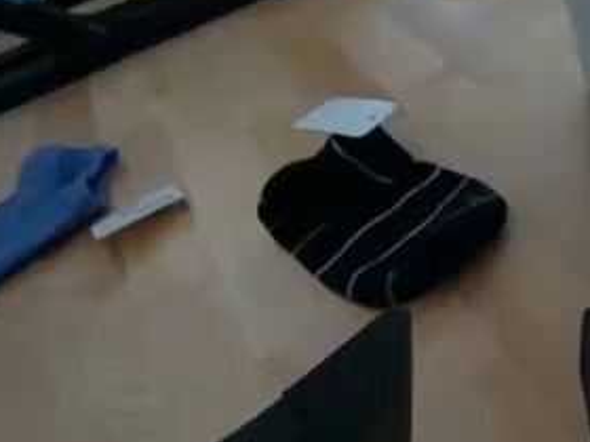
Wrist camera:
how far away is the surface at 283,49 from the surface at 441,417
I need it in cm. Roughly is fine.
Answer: Close to 34cm.
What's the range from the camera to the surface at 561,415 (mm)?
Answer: Maybe 220mm.
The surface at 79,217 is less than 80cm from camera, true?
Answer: Yes.
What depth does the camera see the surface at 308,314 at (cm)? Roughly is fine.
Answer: It's about 30cm away.
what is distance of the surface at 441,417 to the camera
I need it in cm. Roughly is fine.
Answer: Its depth is about 24cm.
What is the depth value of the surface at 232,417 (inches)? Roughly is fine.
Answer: It's 11in away.
